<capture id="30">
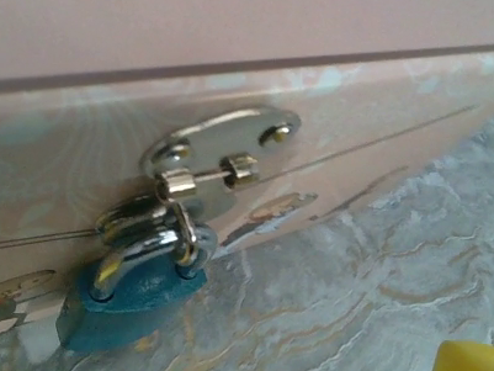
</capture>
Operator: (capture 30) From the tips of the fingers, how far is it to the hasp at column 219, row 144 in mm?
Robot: 49
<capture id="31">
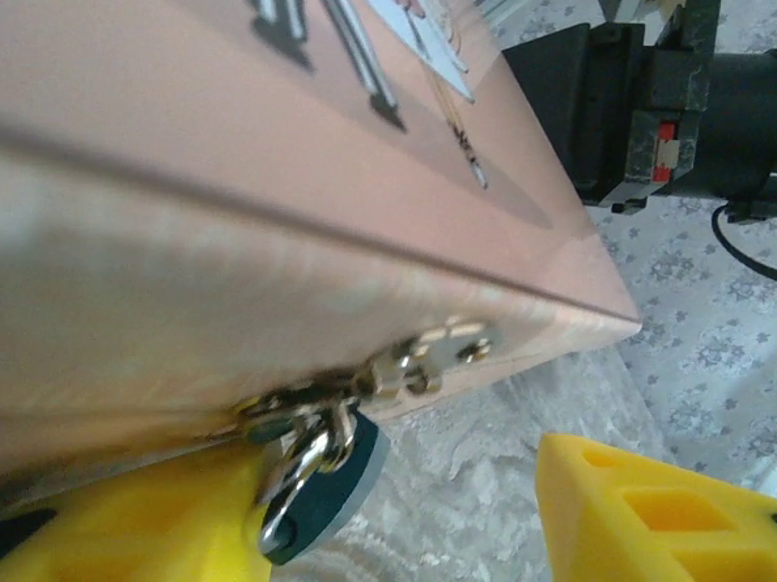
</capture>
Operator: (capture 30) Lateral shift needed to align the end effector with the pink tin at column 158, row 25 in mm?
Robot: left 5
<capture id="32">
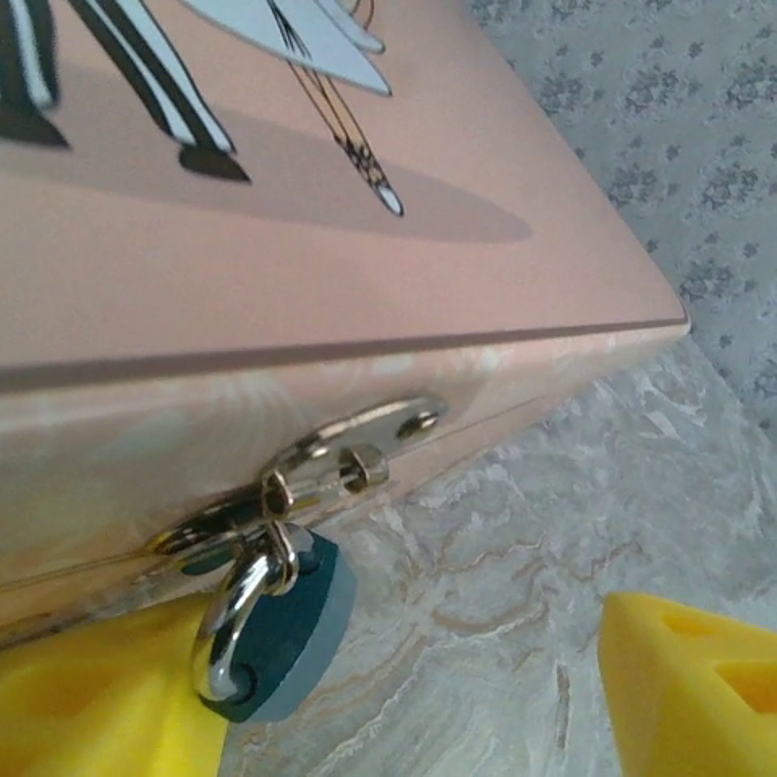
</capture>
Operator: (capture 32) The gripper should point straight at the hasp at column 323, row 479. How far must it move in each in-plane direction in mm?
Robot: left 10, up 36
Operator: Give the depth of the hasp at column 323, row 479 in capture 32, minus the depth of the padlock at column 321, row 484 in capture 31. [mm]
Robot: -25
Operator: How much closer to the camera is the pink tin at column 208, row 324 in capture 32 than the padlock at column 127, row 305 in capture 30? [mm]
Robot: 46
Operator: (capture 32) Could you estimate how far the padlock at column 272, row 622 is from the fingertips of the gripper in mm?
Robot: 27
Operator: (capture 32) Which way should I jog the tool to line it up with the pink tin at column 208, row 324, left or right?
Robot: left
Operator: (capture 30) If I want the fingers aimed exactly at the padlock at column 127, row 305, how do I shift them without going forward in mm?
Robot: left 12, up 15
